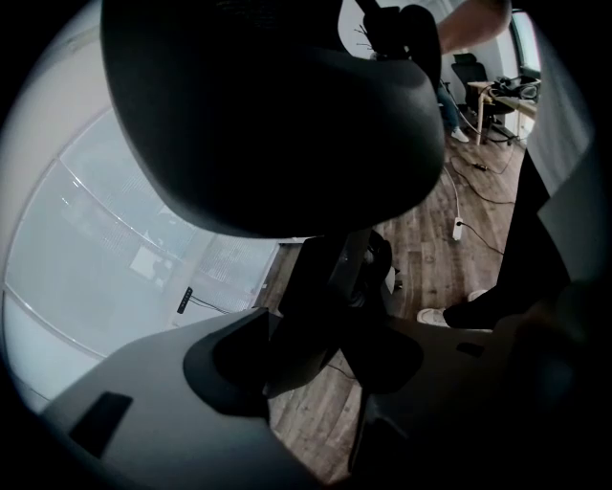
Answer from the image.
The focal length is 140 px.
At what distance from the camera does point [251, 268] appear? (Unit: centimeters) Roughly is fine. Approximately 155 cm.
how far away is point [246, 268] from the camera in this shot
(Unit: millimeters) I'd say 1491 mm.
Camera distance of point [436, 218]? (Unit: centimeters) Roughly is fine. The camera is 93 cm from point [436, 218].
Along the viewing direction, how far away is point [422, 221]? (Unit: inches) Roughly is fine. Depth: 39 in.
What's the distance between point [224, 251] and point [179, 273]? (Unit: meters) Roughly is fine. About 0.46 m, straight-line.
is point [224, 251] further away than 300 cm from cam No
